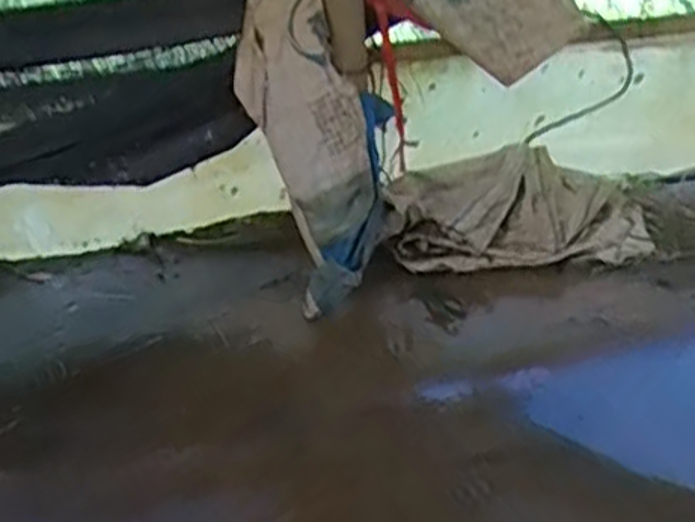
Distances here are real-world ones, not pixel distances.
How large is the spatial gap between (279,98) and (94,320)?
468 millimetres

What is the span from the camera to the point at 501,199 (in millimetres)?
1361

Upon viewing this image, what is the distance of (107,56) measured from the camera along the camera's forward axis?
3.924 ft

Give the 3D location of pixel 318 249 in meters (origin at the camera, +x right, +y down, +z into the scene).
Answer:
(-0.043, -0.017, 1.319)

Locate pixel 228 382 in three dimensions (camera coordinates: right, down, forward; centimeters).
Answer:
(-17.2, 17.6, 126.9)

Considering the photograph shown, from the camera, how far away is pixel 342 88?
1239mm

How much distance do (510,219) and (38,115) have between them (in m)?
0.71

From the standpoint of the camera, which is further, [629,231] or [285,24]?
[629,231]

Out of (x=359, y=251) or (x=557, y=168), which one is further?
(x=557, y=168)

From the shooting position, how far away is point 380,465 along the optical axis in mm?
1305

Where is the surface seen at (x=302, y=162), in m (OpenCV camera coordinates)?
(-0.064, -0.139, 1.238)

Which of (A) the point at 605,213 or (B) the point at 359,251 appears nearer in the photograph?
(B) the point at 359,251

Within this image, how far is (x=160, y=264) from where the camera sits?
145.3cm

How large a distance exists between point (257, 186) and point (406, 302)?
1.034 ft

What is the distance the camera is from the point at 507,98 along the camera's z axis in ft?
4.43

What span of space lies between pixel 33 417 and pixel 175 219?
1.250 ft

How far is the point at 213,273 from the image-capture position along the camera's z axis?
141.1cm

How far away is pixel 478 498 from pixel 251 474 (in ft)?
1.50

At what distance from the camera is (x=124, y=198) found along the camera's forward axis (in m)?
1.39

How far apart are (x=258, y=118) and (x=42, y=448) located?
25.21 inches

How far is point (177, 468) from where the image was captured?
4.292 feet
